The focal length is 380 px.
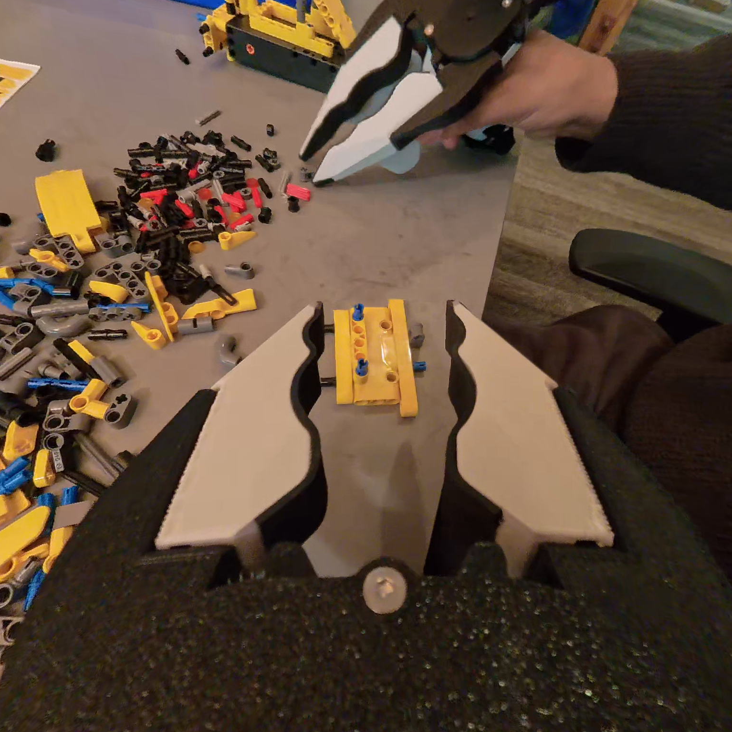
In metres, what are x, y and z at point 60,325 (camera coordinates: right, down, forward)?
(-0.146, -0.020, 0.193)

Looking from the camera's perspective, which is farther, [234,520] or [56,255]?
[56,255]

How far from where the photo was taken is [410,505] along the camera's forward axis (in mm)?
177

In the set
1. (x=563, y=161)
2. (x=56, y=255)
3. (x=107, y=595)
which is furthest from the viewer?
(x=563, y=161)

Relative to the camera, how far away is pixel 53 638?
0.06 metres

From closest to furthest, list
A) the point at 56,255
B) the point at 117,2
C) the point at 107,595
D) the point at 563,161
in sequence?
the point at 107,595 → the point at 56,255 → the point at 563,161 → the point at 117,2

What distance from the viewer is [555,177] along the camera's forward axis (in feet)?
5.04

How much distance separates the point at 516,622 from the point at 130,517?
2.43 inches

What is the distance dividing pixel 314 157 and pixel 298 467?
0.27 metres

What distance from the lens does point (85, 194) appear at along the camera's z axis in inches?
8.84

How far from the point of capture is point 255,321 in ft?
0.70

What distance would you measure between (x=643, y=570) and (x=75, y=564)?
0.09m

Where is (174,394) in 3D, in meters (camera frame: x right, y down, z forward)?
(-0.090, 0.013, 0.191)

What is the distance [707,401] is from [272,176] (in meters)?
0.32

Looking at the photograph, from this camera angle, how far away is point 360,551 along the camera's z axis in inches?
6.55

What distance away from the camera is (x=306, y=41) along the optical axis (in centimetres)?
30.4

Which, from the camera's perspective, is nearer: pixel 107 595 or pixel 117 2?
pixel 107 595

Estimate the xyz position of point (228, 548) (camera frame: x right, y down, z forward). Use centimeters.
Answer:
(-2.2, 2.9, 6.4)

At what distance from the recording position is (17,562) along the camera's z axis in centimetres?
15.0

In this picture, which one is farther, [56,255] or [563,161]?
[563,161]

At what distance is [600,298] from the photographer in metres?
1.24

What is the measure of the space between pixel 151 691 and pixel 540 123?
0.32m

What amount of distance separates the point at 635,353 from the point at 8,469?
430 mm
